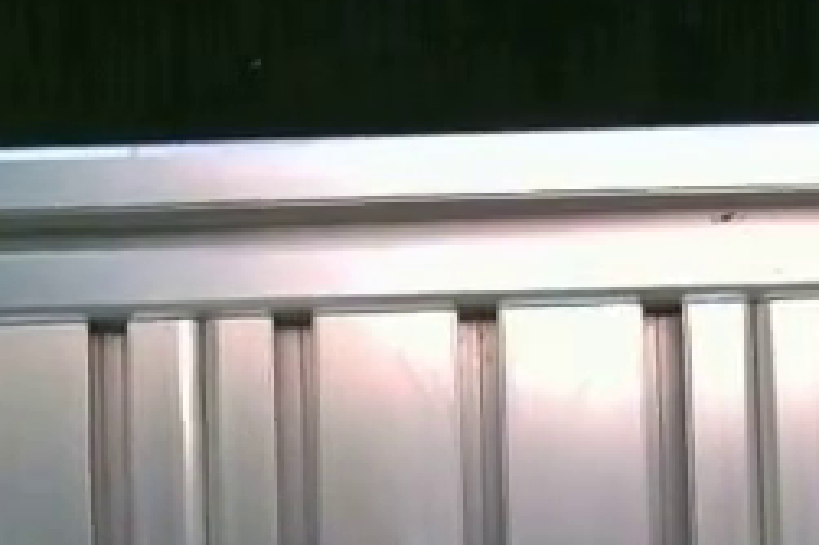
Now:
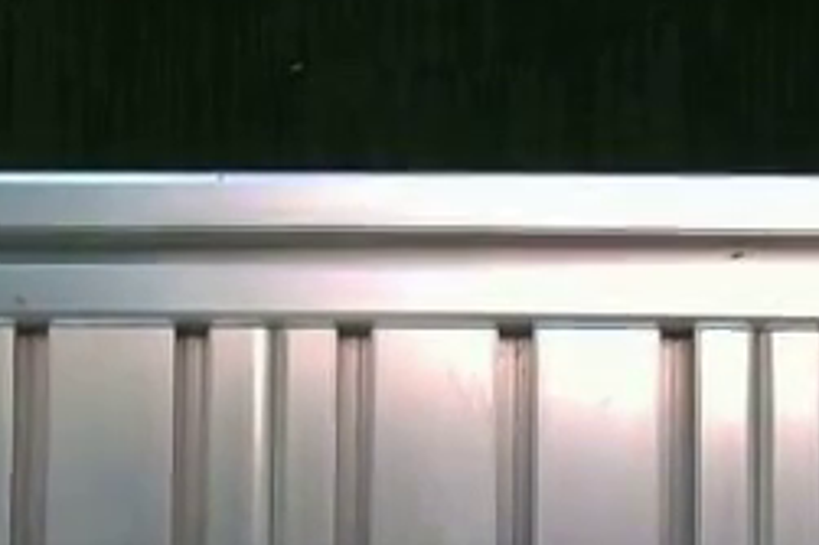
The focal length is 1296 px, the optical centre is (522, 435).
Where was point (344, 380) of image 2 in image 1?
[284, 376]
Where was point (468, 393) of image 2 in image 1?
[426, 386]
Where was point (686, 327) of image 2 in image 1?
[672, 301]
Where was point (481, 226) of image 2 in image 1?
[434, 194]
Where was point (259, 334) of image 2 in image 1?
[185, 327]
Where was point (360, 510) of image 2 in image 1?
[308, 525]
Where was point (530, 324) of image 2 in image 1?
[494, 304]
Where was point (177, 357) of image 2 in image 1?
[93, 357]
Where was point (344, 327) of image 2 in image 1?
[281, 316]
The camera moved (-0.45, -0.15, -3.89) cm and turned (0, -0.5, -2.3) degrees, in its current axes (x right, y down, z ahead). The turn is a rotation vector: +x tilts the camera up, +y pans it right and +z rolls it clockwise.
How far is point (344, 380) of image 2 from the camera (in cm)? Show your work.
In image 1: (284, 376)
Lens distortion: small
Without the rotation = (284, 376) rotated by (0, 0.5, 2.3) degrees = (298, 367)
Shift in x = 298 − 344 = -46 px
Pixels from centre = 298 − 522 = -224 px
Depth = (focal length × move right − pixels from centre × move ahead) / shift = (1296 × (-0.45) − (-224) × (-3.89)) / (-46) = (-583.2 − 871.36) / (-46) = -1454.56 / (-46) = 31.6 cm
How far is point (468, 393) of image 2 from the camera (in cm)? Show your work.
In image 1: (426, 386)
Lens distortion: small
Without the rotation = (426, 386) rotated by (0, 0.5, 2.3) degrees = (439, 382)
Shift in x = 439 − 468 = -29 px
Pixels from centre = 439 − 522 = -83 px
Depth = (focal length × move right − pixels from centre × move ahead) / shift = (1296 × (-0.45) − (-83) × (-3.89)) / (-29) = (-583.2 − 322.87) / (-29) = -906.07 / (-29) = 31.2 cm
